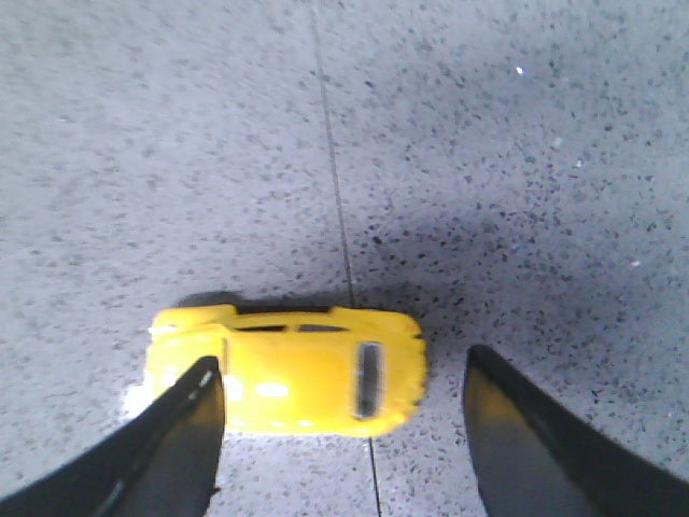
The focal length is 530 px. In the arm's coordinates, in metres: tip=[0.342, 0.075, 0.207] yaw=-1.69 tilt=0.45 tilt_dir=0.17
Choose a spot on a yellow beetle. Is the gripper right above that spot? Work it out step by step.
Yellow beetle: pixel (286, 373)
Spot straight below the gripper: (378, 352)
Error right in the image ≈ -0.030 m
Error up in the image ≈ -0.006 m
Image right, in the arm's axes = (cos(yaw), sin(yaw)) = (cos(-1.69), sin(-1.69)) = (-0.119, -0.993)
Image up, in the arm's axes = (-sin(yaw), cos(yaw)) = (0.993, -0.119)
Move = error right * image right + error up * image up = -0.030 * (-0.119, -0.993) + (-0.006) * (0.993, -0.119) = (-0.002, 0.031) m
Goal = tip + move = (0.342, 0.075) + (-0.002, 0.031) = (0.340, 0.106) m
Distance to move = sqrt((-0.002)^2 + 0.031^2) = 0.031 m
Lined up (within 0.02 m)? 0.031 >= 0.02, so no
